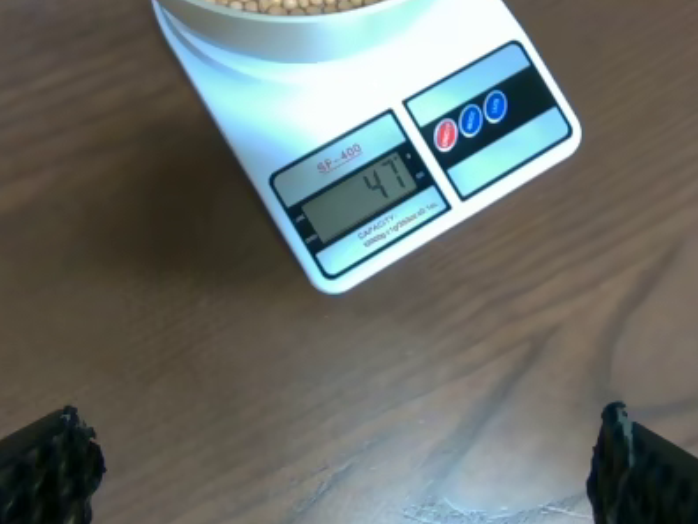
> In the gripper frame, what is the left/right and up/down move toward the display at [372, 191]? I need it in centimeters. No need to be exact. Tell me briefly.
It's 1cm to the right and 2cm down.
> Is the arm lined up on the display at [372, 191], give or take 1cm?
No
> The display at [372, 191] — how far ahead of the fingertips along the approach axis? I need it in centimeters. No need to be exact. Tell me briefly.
Close to 18cm.
